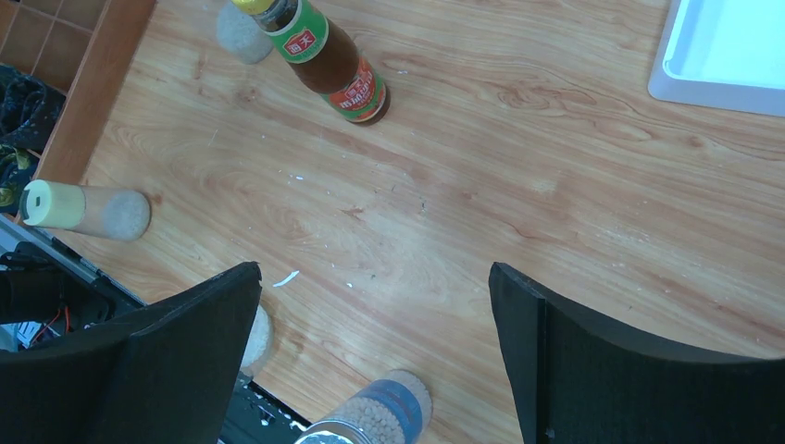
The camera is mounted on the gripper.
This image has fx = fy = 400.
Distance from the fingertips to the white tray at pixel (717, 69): 0.341 m.
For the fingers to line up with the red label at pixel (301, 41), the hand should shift 0.054 m to the left.
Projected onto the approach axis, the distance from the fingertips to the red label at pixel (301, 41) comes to 0.186 m.
